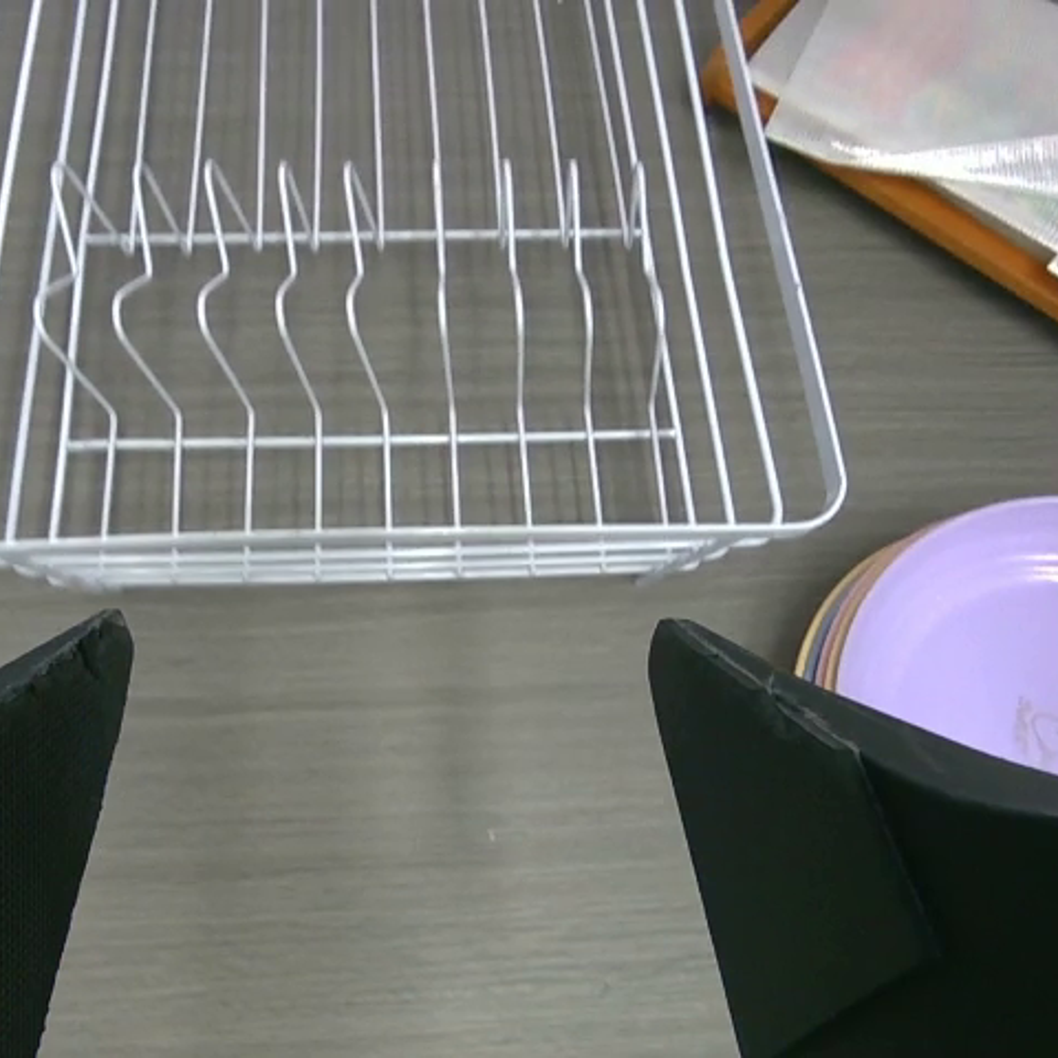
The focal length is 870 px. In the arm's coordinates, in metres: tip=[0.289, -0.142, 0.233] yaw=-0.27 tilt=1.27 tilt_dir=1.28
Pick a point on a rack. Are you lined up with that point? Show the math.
Rack: pixel (316, 287)
Spot straight below the gripper: (374, 783)
Offset right in the picture ≈ -0.031 m
Offset up in the picture ≈ 0.237 m
Picture right, in the arm's axes = (cos(yaw), sin(yaw)) = (cos(-0.27), sin(-0.27)) = (0.964, -0.267)
Picture up, in the arm's axes = (-sin(yaw), cos(yaw)) = (0.267, 0.964)
Move = offset right × picture right + offset up × picture up = -0.031 × (0.964, -0.267) + 0.237 × (0.267, 0.964) = (0.033, 0.237) m
Target = tip + move = (0.289, -0.142) + (0.033, 0.237) = (0.322, 0.095) m
Distance to move = √(0.033² + 0.237²) = 0.239 m
Lined up (within 0.02 m)? 0.239 ≥ 0.02, so no
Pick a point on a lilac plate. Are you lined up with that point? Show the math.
Lilac plate: pixel (986, 633)
Spot straight below the gripper: (374, 783)
Offset right in the picture ≈ 0.253 m
Offset up in the picture ≈ 0.054 m
Picture right, in the arm's axes = (cos(yaw), sin(yaw)) = (cos(-0.27), sin(-0.27)) = (0.964, -0.267)
Picture up, in the arm's axes = (-sin(yaw), cos(yaw)) = (0.267, 0.964)
Move = offset right × picture right + offset up × picture up = 0.253 × (0.964, -0.267) + 0.054 × (0.267, 0.964) = (0.258, -0.015) m
Target = tip + move = (0.289, -0.142) + (0.258, -0.015) = (0.547, -0.157) m
Distance to move = √(0.258² + (-0.015)²) = 0.258 m
Lined up (within 0.02 m)? 0.258 ≥ 0.02, so no
